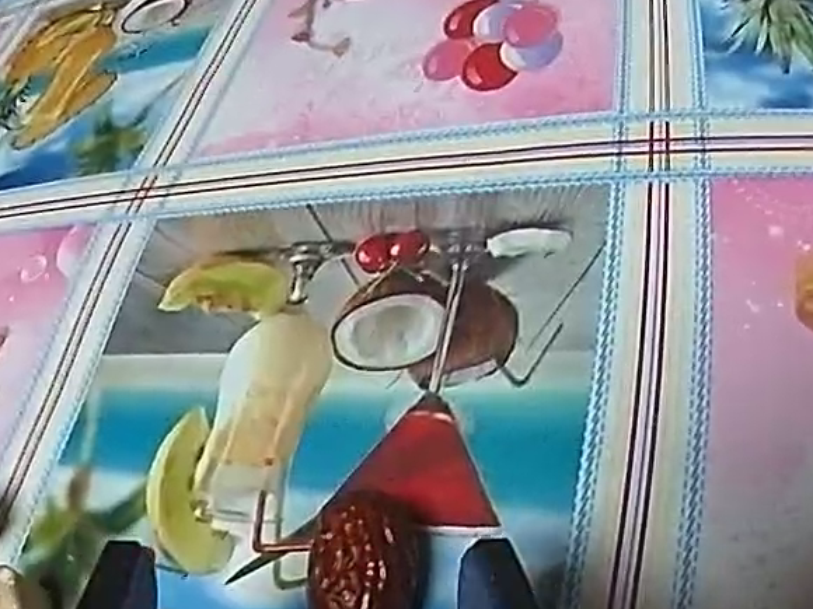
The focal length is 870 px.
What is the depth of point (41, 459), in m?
0.208
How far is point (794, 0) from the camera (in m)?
0.188
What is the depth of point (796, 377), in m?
0.138
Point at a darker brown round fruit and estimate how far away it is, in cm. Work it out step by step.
Location: (369, 553)
Opposite edges: (309, 571), (425, 571)
Size in pixels = 425 − 309 = 116 px
True size ≈ 2.0 cm
Depth = focal length × true size ÷ size in pixels = 870 × 2.0 ÷ 116 = 15.0 cm
